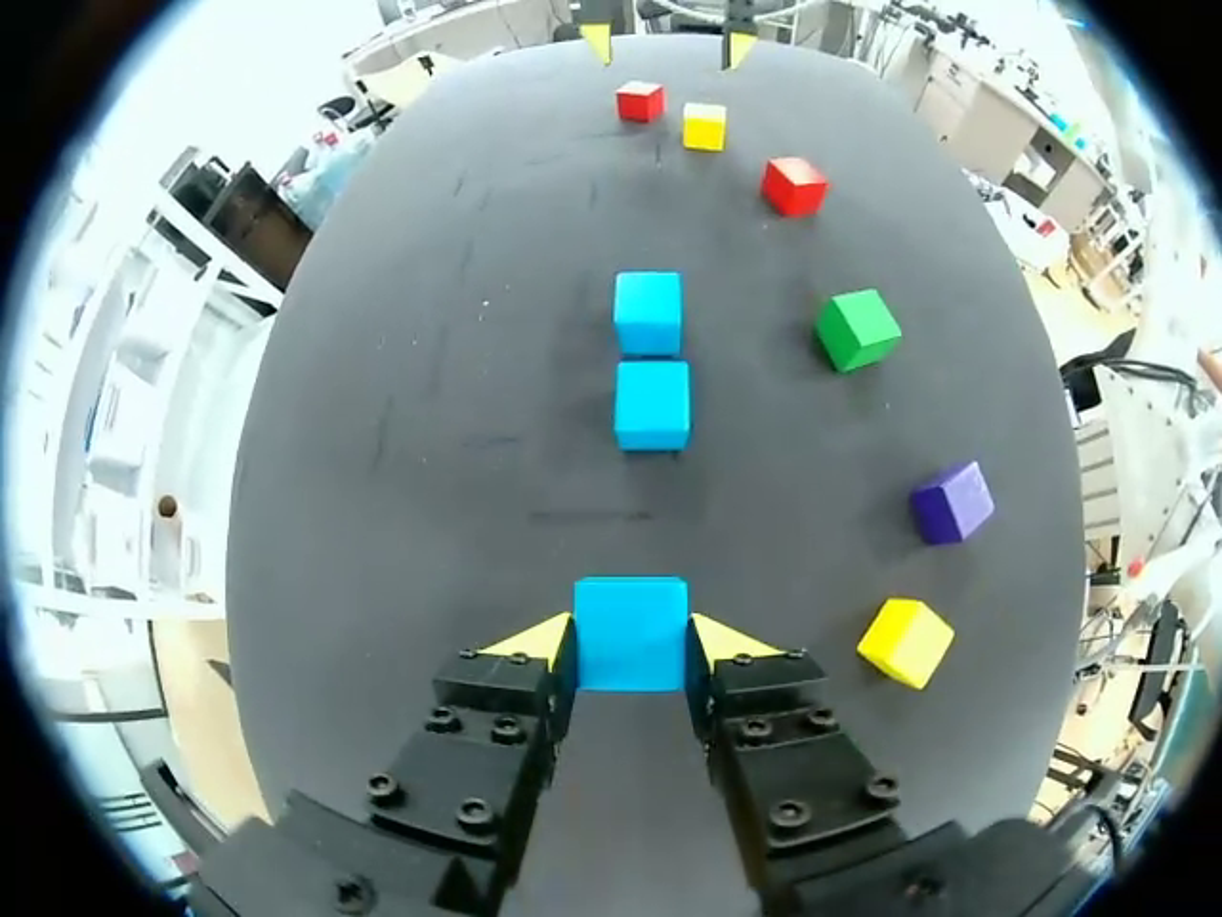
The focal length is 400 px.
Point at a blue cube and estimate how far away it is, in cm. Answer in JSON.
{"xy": [646, 295], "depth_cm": 17.4}
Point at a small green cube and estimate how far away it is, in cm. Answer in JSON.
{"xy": [860, 329], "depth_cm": 16.2}
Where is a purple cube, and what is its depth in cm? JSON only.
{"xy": [951, 505], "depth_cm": 14.1}
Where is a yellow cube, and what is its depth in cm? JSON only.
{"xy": [905, 640], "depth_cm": 13.2}
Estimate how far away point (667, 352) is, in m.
0.19
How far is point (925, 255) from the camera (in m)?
0.20
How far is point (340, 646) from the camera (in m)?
0.18
